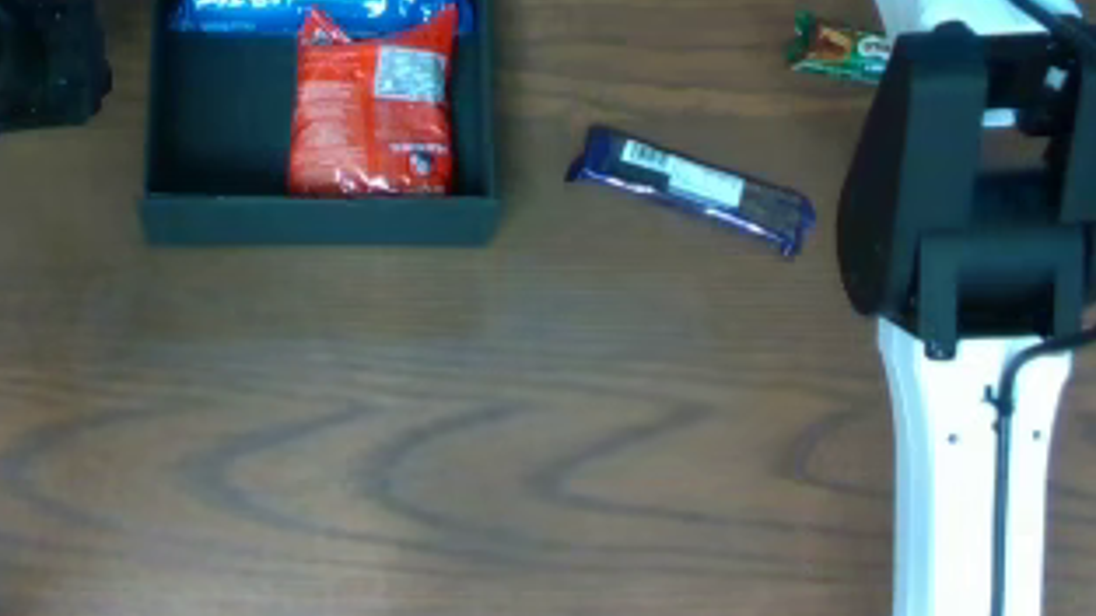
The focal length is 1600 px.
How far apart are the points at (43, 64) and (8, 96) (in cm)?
2.5
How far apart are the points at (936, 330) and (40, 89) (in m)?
0.421
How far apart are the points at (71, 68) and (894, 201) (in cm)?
38.0
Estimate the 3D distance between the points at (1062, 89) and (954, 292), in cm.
9.2
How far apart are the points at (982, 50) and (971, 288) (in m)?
0.097
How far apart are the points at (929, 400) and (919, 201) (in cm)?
8.8
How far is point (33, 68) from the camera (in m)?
0.764
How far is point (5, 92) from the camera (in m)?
0.754
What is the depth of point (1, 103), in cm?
76.0
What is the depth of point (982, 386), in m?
0.645
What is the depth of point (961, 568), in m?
0.661
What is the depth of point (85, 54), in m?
0.765
